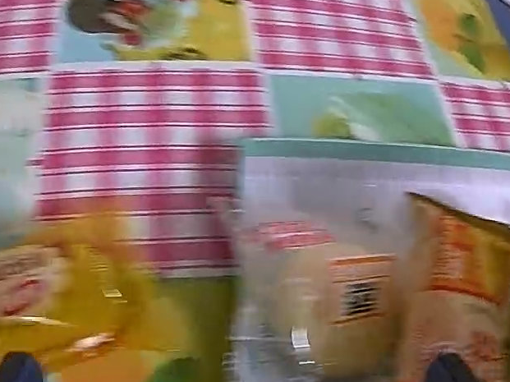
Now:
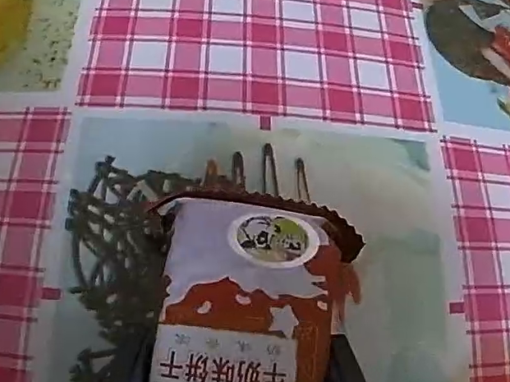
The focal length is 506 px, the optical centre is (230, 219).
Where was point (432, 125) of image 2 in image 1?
[47, 67]
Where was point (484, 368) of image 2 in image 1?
[45, 195]
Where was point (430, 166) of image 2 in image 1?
[38, 89]
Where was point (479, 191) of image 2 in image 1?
[69, 98]
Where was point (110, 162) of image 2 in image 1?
out of view
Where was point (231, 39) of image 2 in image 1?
out of view
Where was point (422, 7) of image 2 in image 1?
out of view
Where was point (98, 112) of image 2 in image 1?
out of view
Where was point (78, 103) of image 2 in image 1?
out of view
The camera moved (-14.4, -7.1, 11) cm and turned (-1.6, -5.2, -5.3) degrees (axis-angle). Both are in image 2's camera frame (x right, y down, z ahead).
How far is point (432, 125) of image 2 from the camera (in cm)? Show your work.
Same point in image 1: (47, 67)
Lens distortion: too large to triangulate
Depth by eye ≈ 16.6 cm
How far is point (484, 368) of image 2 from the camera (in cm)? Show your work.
Same point in image 1: (45, 195)
Lens distortion: too large to triangulate
Depth by eye ≈ 13.4 cm
